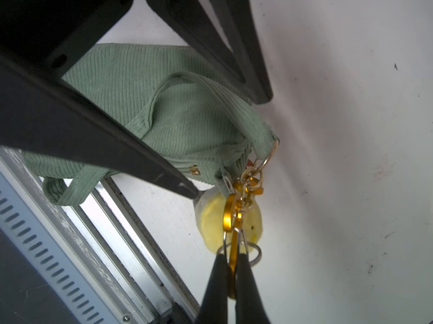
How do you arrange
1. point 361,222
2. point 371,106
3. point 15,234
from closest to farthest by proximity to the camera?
point 15,234 → point 371,106 → point 361,222

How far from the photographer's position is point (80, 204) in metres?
0.259

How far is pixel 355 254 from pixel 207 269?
10.25 inches

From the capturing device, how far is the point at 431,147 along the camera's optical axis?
0.976 feet

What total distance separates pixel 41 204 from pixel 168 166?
27.7 centimetres

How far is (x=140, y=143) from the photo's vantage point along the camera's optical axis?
65mm

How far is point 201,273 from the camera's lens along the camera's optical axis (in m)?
0.286

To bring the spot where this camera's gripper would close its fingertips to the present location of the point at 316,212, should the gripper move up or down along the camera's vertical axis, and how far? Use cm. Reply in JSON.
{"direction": "down", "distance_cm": 2.8}

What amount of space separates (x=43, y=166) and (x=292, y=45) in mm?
359

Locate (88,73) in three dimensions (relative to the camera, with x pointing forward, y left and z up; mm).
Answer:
(233, 154, 100)

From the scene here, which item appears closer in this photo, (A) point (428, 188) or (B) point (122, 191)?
(B) point (122, 191)

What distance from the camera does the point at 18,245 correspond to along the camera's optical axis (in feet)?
0.845

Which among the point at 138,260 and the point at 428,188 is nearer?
the point at 138,260

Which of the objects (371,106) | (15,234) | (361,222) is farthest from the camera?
(361,222)

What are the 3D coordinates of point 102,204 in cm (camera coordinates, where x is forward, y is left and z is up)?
(26.3, 15.4, -5.5)

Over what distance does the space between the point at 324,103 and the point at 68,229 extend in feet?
1.323

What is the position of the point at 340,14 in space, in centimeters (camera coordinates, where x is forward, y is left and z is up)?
(25.8, -18.7, 20.7)

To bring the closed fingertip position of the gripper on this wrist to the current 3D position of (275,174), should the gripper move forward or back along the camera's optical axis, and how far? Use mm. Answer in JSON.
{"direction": "forward", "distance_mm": 181}

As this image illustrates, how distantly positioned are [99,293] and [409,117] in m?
0.555

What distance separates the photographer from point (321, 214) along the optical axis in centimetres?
29.2

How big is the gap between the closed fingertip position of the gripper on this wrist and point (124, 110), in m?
0.213

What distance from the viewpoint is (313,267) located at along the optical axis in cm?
30.2

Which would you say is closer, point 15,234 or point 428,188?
point 15,234

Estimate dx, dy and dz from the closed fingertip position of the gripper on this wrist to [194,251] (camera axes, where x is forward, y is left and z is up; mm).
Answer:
(186, 40, -77)

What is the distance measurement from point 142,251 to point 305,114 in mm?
308

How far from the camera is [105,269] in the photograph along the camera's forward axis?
0.889 ft

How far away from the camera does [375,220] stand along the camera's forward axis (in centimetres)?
30.3
